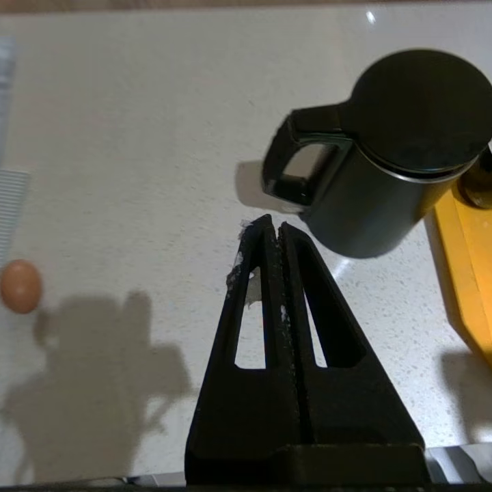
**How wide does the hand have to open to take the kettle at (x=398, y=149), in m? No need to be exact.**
approx. 0.12 m

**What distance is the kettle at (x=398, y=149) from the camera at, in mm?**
approx. 358 mm

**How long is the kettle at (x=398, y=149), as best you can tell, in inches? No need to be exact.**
approx. 9 in

